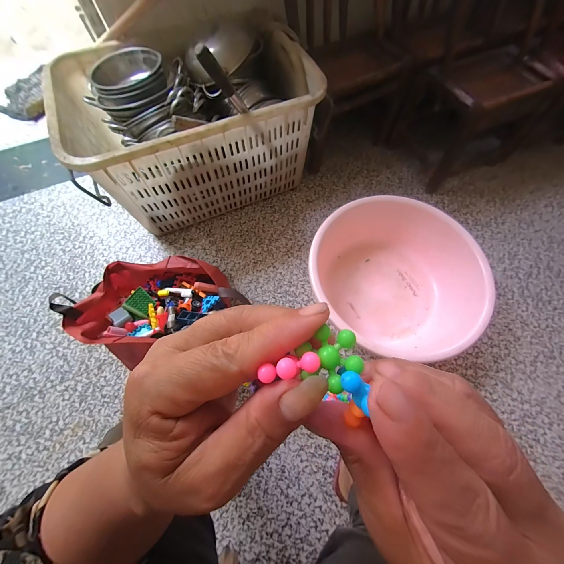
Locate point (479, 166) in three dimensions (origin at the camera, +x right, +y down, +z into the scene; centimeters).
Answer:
(85.3, -50.0, 106.6)

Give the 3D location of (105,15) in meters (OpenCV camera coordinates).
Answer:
(-0.634, -0.959, 0.886)

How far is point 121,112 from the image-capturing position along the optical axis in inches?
28.05

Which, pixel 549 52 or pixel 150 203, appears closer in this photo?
pixel 150 203

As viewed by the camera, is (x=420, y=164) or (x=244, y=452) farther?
(x=420, y=164)

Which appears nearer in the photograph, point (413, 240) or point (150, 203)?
point (150, 203)

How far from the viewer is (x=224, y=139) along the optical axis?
2.145 ft

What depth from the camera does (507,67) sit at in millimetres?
884

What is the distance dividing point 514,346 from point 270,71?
1190mm

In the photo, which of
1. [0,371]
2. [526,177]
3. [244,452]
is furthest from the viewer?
[526,177]

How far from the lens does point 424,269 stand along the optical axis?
2.731 feet

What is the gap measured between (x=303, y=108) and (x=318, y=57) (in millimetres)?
461

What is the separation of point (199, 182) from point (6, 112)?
1274mm

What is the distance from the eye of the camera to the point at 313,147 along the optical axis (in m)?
0.90

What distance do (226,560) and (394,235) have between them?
0.96m

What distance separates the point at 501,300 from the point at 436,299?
25.2 cm

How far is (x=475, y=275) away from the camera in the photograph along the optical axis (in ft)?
2.31

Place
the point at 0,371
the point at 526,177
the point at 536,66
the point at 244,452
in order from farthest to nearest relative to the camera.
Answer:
1. the point at 526,177
2. the point at 536,66
3. the point at 0,371
4. the point at 244,452

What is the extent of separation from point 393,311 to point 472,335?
0.23m

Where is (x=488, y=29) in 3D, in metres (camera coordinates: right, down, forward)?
(0.716, -0.873, 0.854)

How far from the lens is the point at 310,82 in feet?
2.32

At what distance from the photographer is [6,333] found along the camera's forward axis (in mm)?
787

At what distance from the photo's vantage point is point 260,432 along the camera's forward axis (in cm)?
9.3
